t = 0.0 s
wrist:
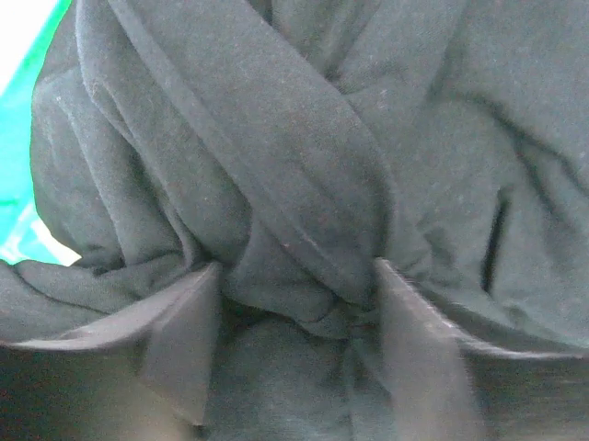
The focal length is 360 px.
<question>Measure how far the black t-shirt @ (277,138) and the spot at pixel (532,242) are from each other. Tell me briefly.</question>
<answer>approx 11.4 cm</answer>
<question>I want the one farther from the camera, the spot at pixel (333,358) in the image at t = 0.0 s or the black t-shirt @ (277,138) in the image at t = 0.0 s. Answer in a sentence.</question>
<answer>The spot at pixel (333,358) in the image at t = 0.0 s is further away.</answer>
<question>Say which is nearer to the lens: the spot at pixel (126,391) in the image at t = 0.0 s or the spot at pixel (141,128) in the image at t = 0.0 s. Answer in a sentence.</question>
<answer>The spot at pixel (126,391) in the image at t = 0.0 s is closer.</answer>
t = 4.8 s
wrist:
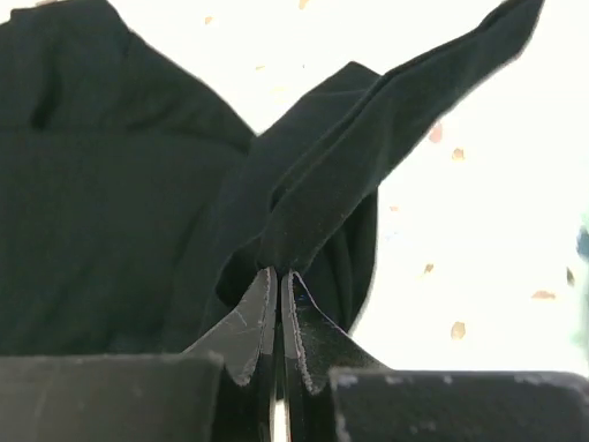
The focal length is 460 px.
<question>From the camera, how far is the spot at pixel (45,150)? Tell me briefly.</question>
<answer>33.3 cm.</answer>
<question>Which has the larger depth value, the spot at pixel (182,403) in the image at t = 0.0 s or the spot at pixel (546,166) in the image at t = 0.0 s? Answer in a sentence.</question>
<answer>The spot at pixel (546,166) in the image at t = 0.0 s, it's more distant.</answer>
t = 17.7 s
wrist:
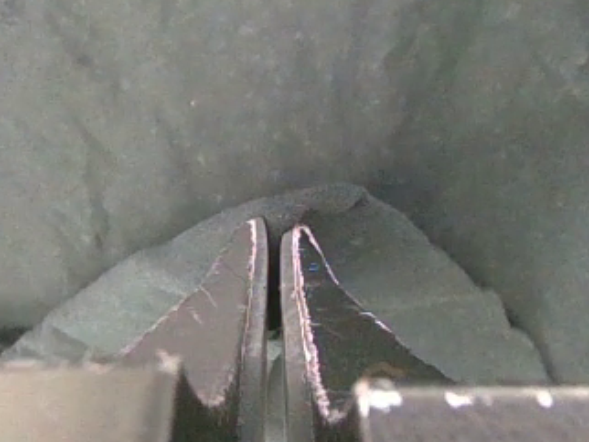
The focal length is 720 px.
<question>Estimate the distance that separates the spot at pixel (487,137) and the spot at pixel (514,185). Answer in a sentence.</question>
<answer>It's about 1.9 cm.</answer>
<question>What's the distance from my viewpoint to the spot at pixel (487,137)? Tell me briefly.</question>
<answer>Approximately 24.3 cm.</answer>
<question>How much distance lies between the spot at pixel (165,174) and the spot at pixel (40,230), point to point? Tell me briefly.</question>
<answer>7.0 cm</answer>
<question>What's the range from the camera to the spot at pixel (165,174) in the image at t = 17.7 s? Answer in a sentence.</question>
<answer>That's 28.6 cm.</answer>
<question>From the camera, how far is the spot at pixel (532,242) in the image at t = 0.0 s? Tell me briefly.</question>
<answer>Around 14.8 cm.</answer>
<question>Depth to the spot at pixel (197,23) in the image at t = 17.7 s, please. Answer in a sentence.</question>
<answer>It's 26.0 cm away.</answer>
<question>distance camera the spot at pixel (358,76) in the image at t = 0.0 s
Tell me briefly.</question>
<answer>Estimated at 12.0 cm.</answer>
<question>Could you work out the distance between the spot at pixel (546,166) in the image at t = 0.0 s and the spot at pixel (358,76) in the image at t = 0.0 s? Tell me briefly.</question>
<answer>Roughly 8.3 cm.</answer>
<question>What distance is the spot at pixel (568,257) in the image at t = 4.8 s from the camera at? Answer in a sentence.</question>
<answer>It's 30.9 cm away.</answer>
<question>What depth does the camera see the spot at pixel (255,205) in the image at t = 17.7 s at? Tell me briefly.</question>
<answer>Close to 27.3 cm.</answer>
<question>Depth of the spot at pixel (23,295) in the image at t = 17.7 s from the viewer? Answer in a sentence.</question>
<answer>It's roughly 33.0 cm from the lens.</answer>
